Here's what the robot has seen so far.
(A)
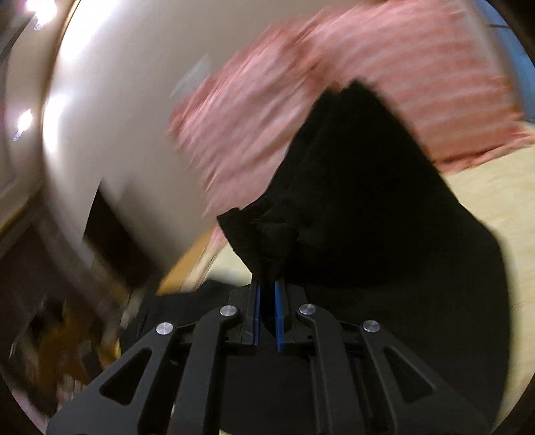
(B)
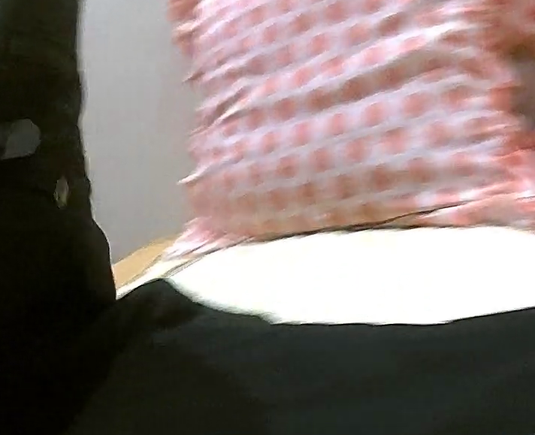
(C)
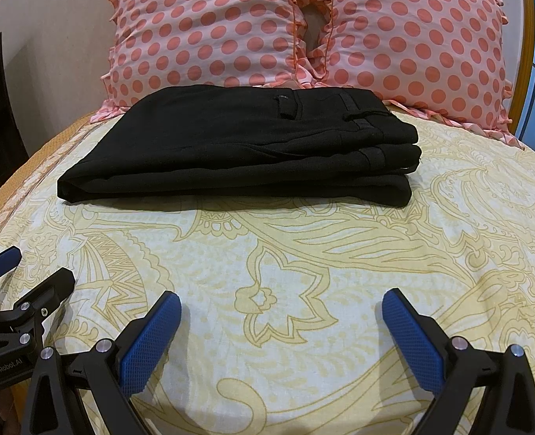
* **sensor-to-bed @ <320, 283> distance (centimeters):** 12
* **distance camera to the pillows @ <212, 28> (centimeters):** 32
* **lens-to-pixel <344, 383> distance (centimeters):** 8
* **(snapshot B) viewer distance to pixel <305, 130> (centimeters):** 53
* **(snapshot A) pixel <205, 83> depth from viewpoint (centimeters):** 50
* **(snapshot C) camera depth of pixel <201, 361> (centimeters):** 9
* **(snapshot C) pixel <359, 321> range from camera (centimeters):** 10
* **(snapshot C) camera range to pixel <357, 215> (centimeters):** 16
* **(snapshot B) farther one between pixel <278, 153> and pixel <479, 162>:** pixel <278, 153>
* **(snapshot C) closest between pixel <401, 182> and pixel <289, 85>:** pixel <401, 182>
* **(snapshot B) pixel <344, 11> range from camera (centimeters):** 50
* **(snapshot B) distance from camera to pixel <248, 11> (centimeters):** 58
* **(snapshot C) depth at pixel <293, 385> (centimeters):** 8
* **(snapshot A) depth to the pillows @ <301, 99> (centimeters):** 38
